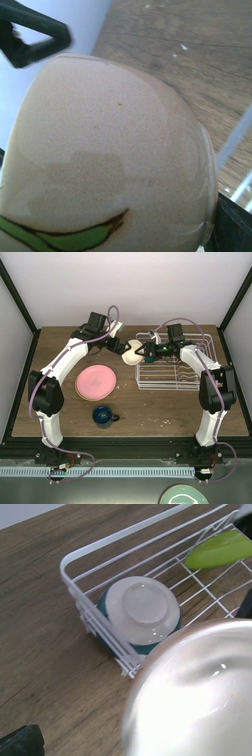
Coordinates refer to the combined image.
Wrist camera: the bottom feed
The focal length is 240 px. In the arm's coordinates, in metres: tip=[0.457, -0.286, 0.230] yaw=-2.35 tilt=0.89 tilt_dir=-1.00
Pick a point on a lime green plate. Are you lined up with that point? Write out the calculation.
Lime green plate: at (221, 548)
Going straight down, the gripper lands at: (131, 744)
Offset right in the picture ≈ 0.134 m
Offset up in the picture ≈ 0.264 m
Picture right, in the arm's axes = (cos(yaw), sin(yaw)) = (cos(-2.35), sin(-2.35)) = (-0.703, -0.711)
Picture up, in the arm's axes = (-sin(yaw), cos(yaw)) = (0.711, -0.703)
Move = offset right * picture right + offset up * picture up = 0.134 * (-0.703, -0.711) + 0.264 * (0.711, -0.703) = (0.094, -0.281) m
New position = tip + move = (0.457, -0.286) + (0.094, -0.281) = (0.551, -0.567) m
Distance to move = sqrt(0.094^2 + (-0.281)^2) = 0.296 m
Lined up (within 0.02 m)? 0.296 >= 0.02, so no
